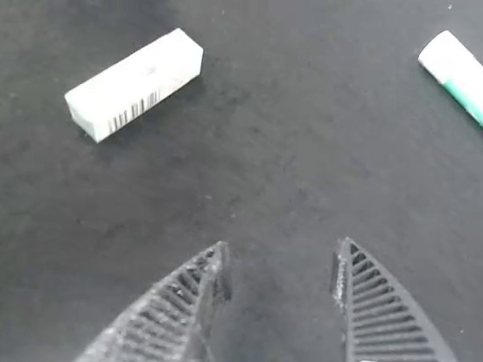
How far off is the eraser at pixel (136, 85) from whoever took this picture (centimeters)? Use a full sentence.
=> The range from the camera to the eraser at pixel (136, 85) is 16.0 centimeters.
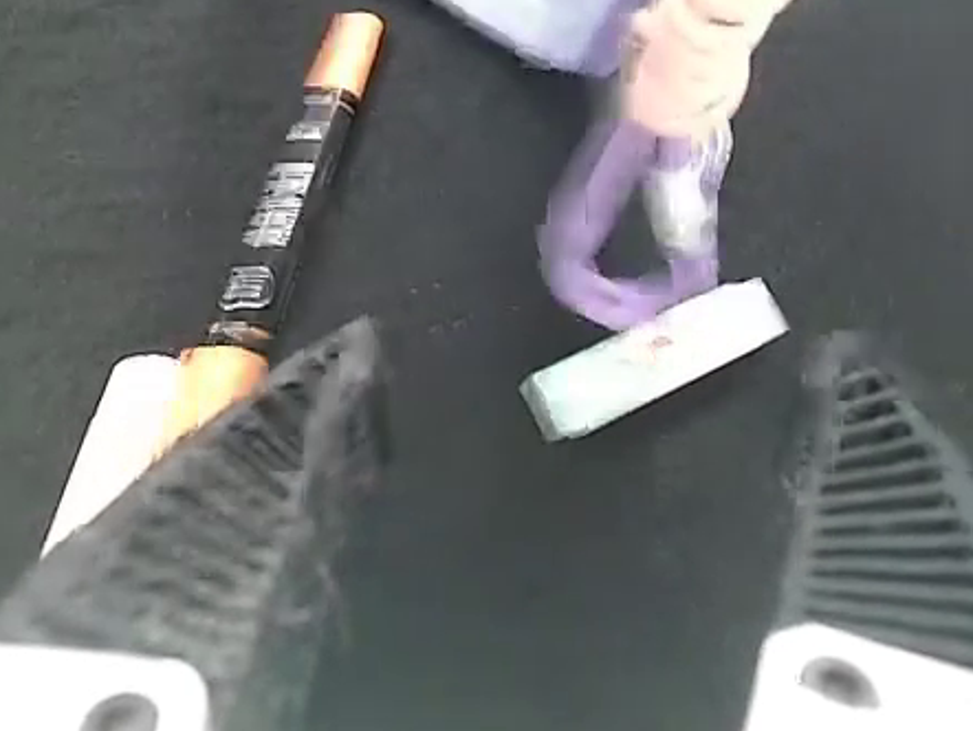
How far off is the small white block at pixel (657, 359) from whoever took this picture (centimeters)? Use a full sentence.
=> The range from the camera to the small white block at pixel (657, 359) is 23.7 centimeters.
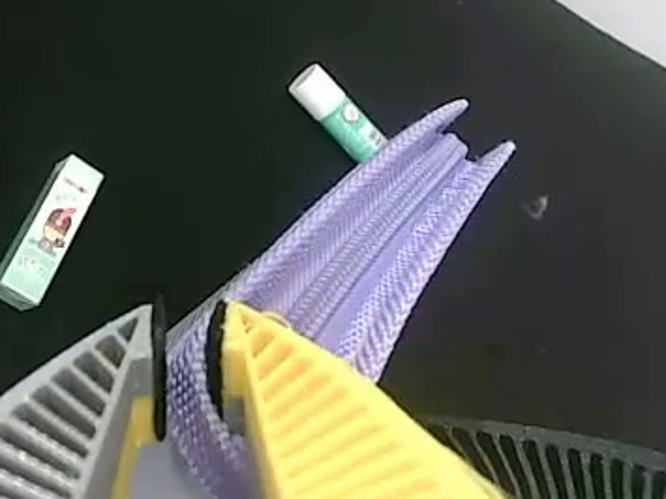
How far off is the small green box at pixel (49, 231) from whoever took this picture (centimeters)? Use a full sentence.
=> The range from the camera to the small green box at pixel (49, 231) is 33.5 centimeters.
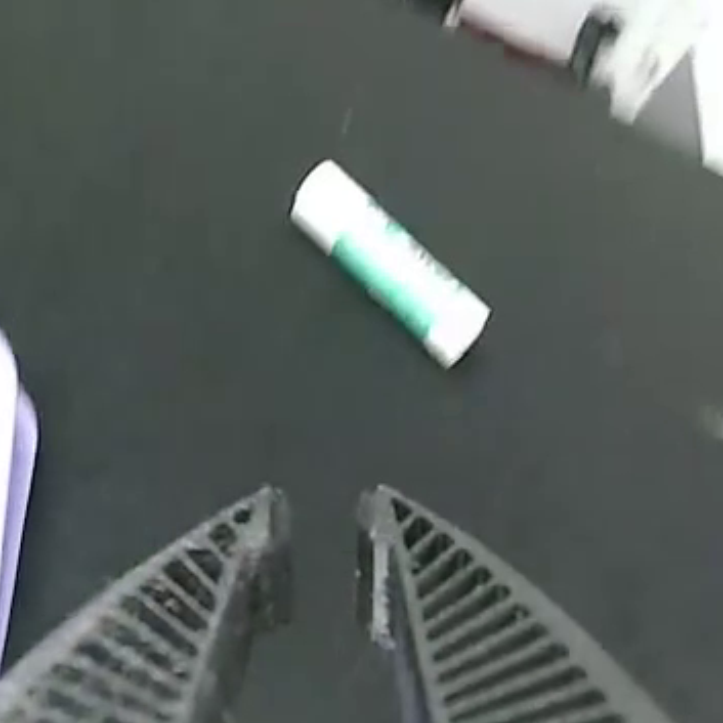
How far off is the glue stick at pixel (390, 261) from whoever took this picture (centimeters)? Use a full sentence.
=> The range from the camera to the glue stick at pixel (390, 261) is 31.7 centimeters.
